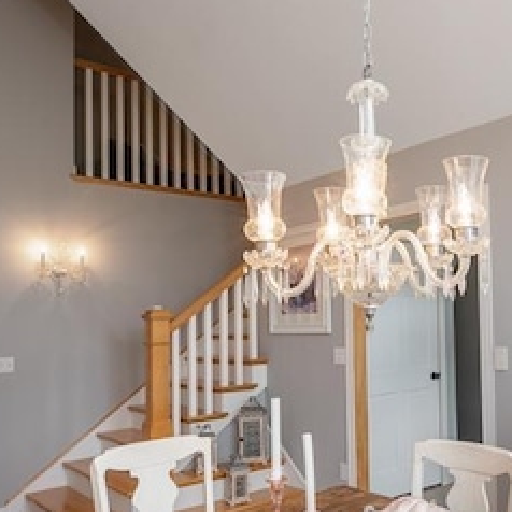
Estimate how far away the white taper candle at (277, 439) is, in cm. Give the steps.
Edges: (276, 396), (276, 480)
Actual size ≈ 23.3 cm
Size in pixels = 480 − 396 = 84 px
Focal length ≈ 570 px
Depth = focal length × actual size ÷ size in pixels = 570 × 23.3 ÷ 84 = 158.1 cm
